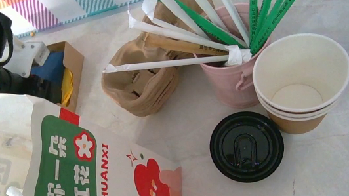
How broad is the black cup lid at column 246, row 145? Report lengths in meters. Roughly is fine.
0.09 m
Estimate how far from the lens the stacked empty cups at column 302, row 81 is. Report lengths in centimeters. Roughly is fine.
33 cm
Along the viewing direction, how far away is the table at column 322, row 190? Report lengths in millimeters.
315 mm
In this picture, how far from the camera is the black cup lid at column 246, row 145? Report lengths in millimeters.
342 mm
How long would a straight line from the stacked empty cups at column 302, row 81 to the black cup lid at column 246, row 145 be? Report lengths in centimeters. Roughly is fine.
11 cm
